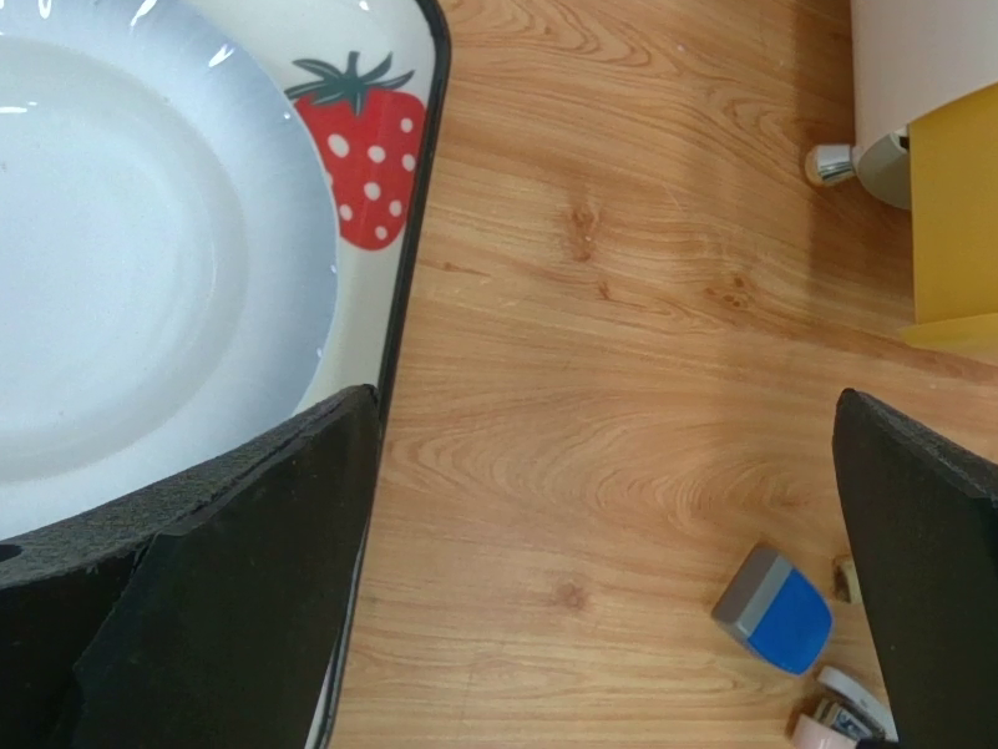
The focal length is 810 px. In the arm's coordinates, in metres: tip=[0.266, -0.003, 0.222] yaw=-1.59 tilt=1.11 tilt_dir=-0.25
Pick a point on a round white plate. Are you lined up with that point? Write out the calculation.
Round white plate: at (69, 217)
Where the gripper would land, going straight down: (391, 433)
Gap right in the picture ≈ -0.121 m
Gap up in the picture ≈ 0.073 m
Picture right, in the arm's axes = (cos(yaw), sin(yaw)) = (cos(-1.59), sin(-1.59)) = (-0.019, -1.000)
Picture up, in the arm's axes = (-sin(yaw), cos(yaw)) = (1.000, -0.019)
Move = gap right × picture right + gap up × picture up = -0.121 × (-0.019, -1.000) + 0.073 × (1.000, -0.019) = (0.075, 0.120) m
Goal = tip + move = (0.266, -0.003) + (0.075, 0.120) = (0.341, 0.117) m
Distance to move = √(0.075² + 0.120²) = 0.142 m
Lined up (within 0.02 m)? 0.142 ≥ 0.02, so no
